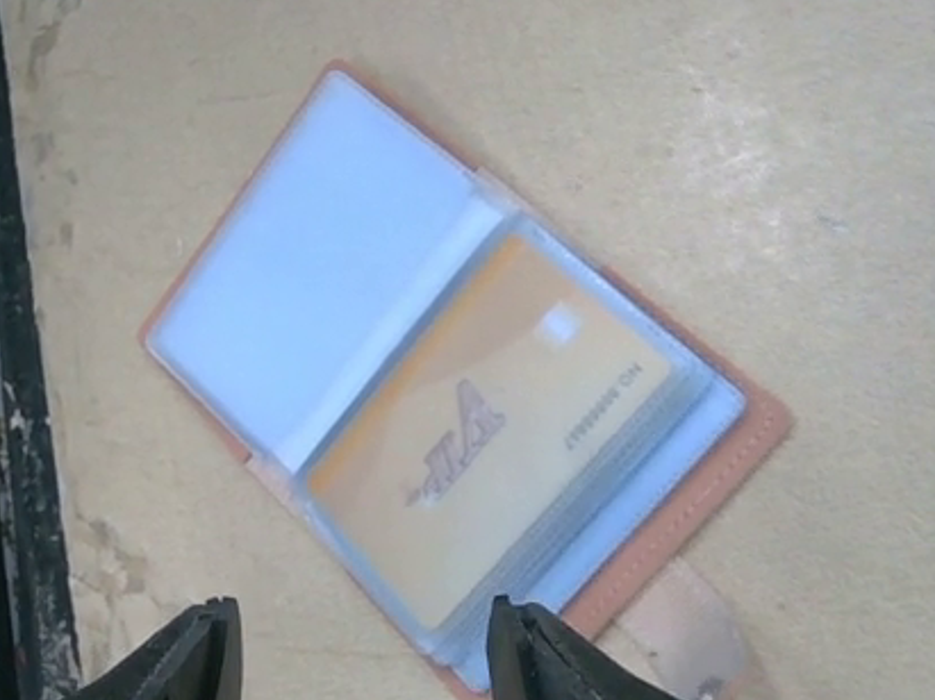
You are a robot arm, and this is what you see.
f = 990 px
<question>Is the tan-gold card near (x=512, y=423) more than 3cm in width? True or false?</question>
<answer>True</answer>
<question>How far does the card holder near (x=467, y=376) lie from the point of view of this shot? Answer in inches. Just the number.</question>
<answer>10</answer>
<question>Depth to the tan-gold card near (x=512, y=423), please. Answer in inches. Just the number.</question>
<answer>9</answer>
